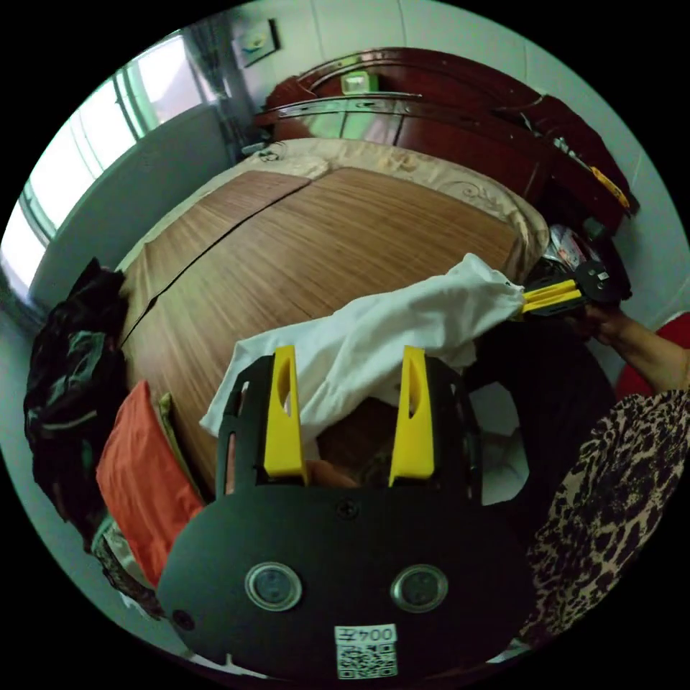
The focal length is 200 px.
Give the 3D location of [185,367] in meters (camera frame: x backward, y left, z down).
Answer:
(-0.493, 0.483, 0.048)

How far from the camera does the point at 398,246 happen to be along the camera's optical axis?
581 mm

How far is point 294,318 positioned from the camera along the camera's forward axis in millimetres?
516

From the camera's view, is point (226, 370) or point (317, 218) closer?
point (226, 370)

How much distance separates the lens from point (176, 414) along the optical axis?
44.3cm

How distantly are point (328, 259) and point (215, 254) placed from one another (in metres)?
0.508

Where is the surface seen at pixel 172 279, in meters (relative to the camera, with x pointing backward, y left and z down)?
(-0.658, 0.764, -0.317)

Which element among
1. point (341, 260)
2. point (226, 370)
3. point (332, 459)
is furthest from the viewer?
point (341, 260)

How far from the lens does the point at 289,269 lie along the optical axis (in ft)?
1.924

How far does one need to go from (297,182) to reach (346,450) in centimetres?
122.7

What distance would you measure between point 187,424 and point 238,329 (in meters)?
0.304

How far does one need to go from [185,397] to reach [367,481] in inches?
20.84

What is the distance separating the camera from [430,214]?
635 millimetres

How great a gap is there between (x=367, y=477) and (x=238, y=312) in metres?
0.555

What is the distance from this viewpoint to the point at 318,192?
776mm

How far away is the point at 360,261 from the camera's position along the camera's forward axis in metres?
0.567

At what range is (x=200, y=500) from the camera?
0.307 m

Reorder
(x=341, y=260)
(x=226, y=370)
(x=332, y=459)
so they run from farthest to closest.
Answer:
(x=341, y=260) > (x=226, y=370) > (x=332, y=459)

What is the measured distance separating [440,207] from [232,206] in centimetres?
104.1

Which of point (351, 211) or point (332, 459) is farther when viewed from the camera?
point (351, 211)

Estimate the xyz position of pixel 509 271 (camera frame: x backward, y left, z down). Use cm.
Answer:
(-53.7, -56.5, -27.9)

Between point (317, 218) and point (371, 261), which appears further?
point (317, 218)

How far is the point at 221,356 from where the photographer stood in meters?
0.496
